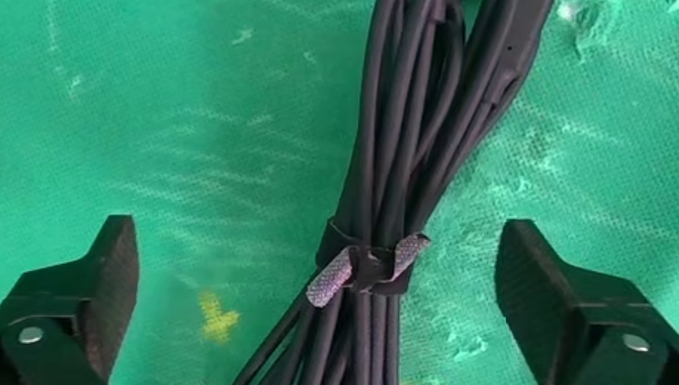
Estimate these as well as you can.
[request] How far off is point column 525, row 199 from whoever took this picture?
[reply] 18 cm
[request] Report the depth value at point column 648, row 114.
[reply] 18 cm
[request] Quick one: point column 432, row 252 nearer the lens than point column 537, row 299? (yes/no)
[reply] no
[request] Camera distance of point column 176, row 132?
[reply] 18 cm
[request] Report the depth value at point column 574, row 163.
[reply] 18 cm
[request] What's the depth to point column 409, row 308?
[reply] 19 cm
